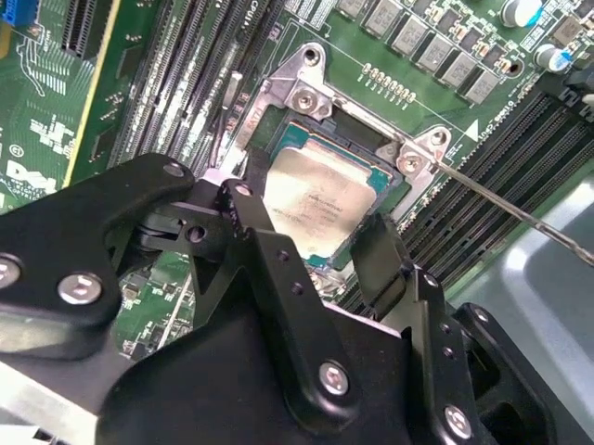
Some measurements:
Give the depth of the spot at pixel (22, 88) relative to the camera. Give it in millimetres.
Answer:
131
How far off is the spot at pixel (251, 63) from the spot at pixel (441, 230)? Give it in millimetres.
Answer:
104
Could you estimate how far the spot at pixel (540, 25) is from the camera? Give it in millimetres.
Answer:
118
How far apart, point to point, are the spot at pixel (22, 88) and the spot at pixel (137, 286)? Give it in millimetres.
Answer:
98
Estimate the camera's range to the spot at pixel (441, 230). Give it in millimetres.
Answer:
160
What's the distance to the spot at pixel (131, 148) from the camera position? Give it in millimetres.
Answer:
140
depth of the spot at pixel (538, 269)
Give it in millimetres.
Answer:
154
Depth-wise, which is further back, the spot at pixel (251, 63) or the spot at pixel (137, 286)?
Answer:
spot at pixel (137, 286)
